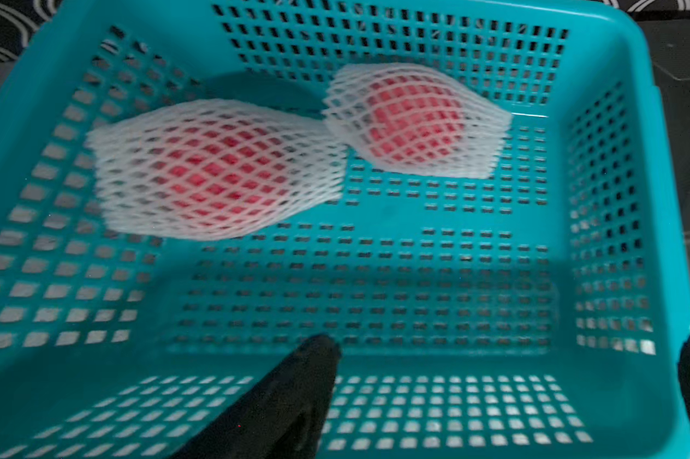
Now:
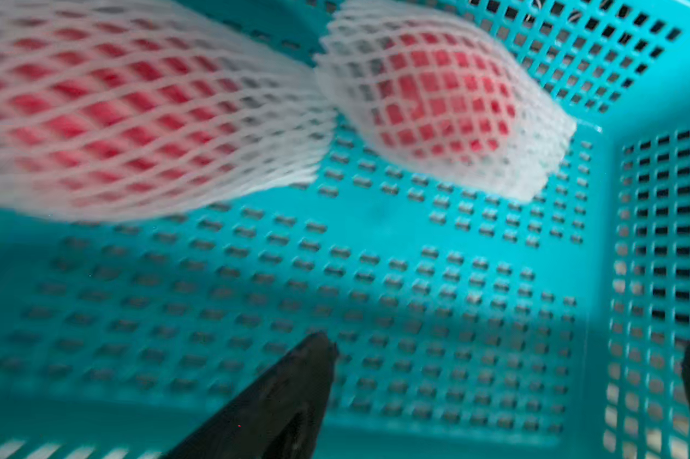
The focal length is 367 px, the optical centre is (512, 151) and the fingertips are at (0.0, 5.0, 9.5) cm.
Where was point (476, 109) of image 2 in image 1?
[428, 120]
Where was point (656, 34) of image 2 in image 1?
[552, 37]
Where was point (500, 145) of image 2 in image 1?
[452, 141]
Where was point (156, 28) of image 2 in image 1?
[231, 117]
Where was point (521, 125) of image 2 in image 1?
[464, 124]
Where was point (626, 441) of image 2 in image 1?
[588, 335]
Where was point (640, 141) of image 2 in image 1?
[574, 116]
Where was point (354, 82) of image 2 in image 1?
[348, 121]
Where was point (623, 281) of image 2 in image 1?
[577, 225]
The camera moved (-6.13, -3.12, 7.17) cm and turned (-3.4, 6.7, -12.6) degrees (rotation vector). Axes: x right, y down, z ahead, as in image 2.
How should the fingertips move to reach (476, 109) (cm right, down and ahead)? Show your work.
Match in image 1: (428, 120)
Lens distortion: small
With the camera's turn undone = (428, 120) rotated by (3.4, -6.7, 12.6) degrees = (393, 73)
Parallax in x = 393 - 476 = -83 px
Pixels from centre = 393 - 512 = -119 px
Depth = (focal length × move right - pixels from centre × move ahead) / parallax = (367 × (-6.13) - (-119) × 7.17) / (-83) = (-2249.71 - (-853.23)) / (-83) = -1396.48 / (-83) = 16.8 cm
Right of the camera = (x - centre x) × depth / focal length = (476 - 512) × 16.8 / 367 = -1.6 cm
Down from the camera = (y - centre y) × depth / focal length = (109 - 151) × 16.8 / 367 = -1.9 cm
From the fingertips = (right, down, depth) - fingertips = (-1.6, -1.9, 16.8) - (0.0, 5.0, 9.5) = (-1.6, -6.9, 7.3) cm
Between the fingers? no
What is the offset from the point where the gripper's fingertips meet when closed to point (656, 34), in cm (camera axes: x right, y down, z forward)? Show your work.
Match in image 1: (552, 37)
Lens distortion: small
With the camera's turn undone = (552, 37) rotated by (3.4, -6.7, 12.6) degrees = (536, 21)
Parallax in x = 536 - 656 = -120 px
Pixels from centre = 536 - 512 = 24 px
Depth = (focal length × move right - pixels from centre × move ahead) / parallax = (367 × (-6.13) - 24 × 7.17) / (-120) = (-2249.71 - 172.08) / (-120) = -2421.79 / (-120) = 20.2 cm
Right of the camera ≈ 8.0 cm
Down from the camera ≈ -6.0 cm
From the fingertips = (right, down, depth) - fingertips = (8.0, -6.0, 20.2) - (0.0, 5.0, 9.5) = (8.0, -11.0, 10.7) cm
Between the fingers? no
